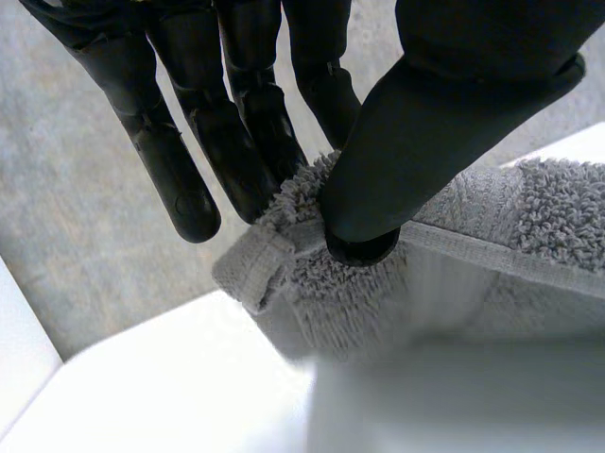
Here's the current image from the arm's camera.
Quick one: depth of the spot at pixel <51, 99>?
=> 55.5 centimeters
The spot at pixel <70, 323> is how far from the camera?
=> 60.4 centimeters
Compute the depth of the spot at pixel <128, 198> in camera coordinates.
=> 59.9 centimeters
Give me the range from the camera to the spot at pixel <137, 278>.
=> 62.0 centimeters
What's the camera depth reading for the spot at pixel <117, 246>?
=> 60.6 centimeters
